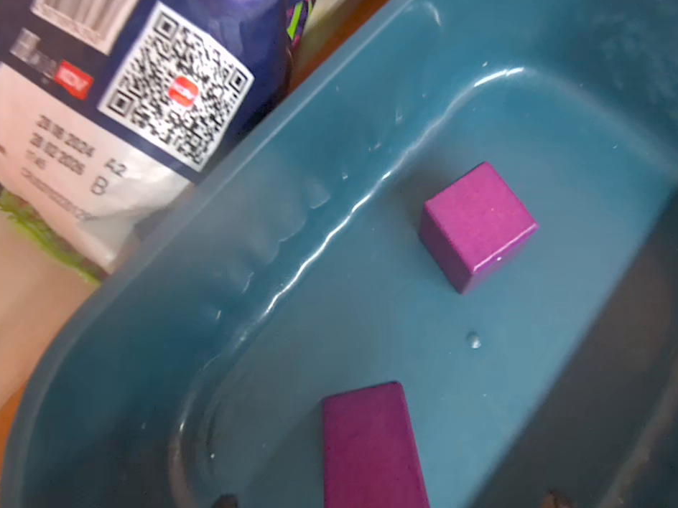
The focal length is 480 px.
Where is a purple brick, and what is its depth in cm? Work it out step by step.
Pixel: (372, 470)
Endpoints: (324, 481), (419, 460)
Size in pixels = √((419 − 324)² + (481 − 460)²) = 97 px
Physical size ≈ 2.9 cm
Distance = focal length × physical size ÷ size in pixels = 480 × 2.9 ÷ 97 = 14.4 cm
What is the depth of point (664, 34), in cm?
16.6
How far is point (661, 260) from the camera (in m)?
0.188
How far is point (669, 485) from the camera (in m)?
0.156
